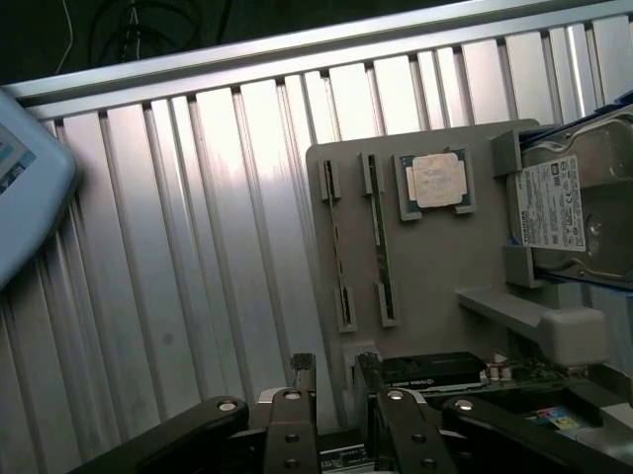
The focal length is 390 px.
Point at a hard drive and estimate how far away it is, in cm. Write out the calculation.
Location: (574, 212)
Endpoints: (570, 127), (570, 276)
Span in the image = 276 - 127 = 149 px
Real span ~ 10.0 cm
Depth = focal length * real span / span in the image = 390 * 10.0 / 149 = 26.2 cm
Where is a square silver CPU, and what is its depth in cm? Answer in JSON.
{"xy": [435, 183], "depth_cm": 32.4}
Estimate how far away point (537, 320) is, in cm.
23.1
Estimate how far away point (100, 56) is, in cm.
118.3
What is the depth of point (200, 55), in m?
0.34
